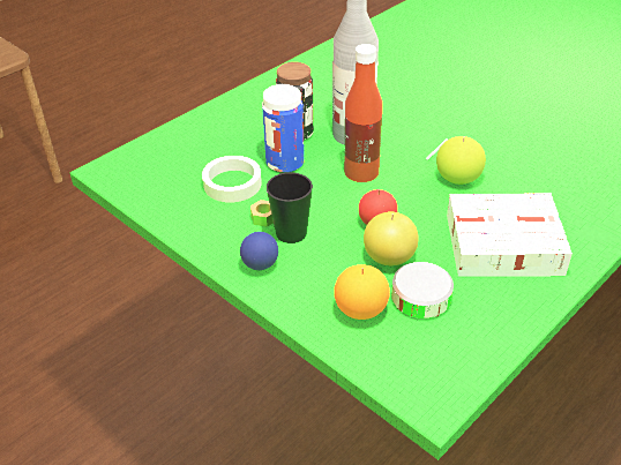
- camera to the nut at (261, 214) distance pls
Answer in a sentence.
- The nut at (261, 214) is at a depth of 1.19 metres.
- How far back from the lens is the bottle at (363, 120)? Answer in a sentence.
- From where the picture was taken, the bottle at (363, 120) is about 1.20 metres away.
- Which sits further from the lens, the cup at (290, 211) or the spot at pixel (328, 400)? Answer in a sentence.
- Of the spot at pixel (328, 400) and the cup at (290, 211), the camera is farther from the spot at pixel (328, 400).
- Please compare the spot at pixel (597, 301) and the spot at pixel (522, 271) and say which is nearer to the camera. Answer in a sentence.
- Checking the spot at pixel (597, 301) against the spot at pixel (522, 271), the one with less depth is the spot at pixel (522, 271).
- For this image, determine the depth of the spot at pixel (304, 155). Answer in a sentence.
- From the lens, the spot at pixel (304, 155) is about 1.31 metres away.
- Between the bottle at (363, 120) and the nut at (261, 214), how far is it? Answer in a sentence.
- distance from the nut at (261, 214) to the bottle at (363, 120) is roughly 0.22 metres
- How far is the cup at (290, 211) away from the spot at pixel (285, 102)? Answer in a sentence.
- The 3D distance between the cup at (290, 211) and the spot at pixel (285, 102) comes to 0.20 metres.
